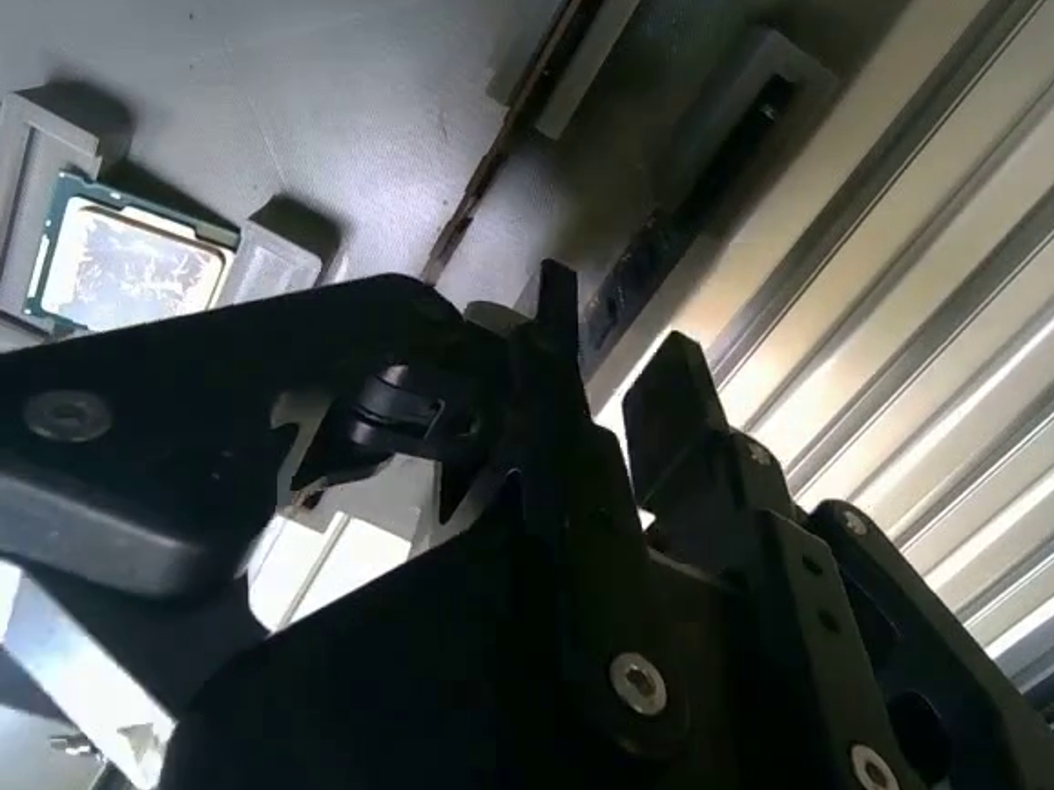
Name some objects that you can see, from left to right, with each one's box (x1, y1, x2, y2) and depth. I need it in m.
1. gray plastic holder: [217, 199, 337, 307]; 0.151 m
2. gray plastic holder: [655, 27, 837, 210]; 0.122 m

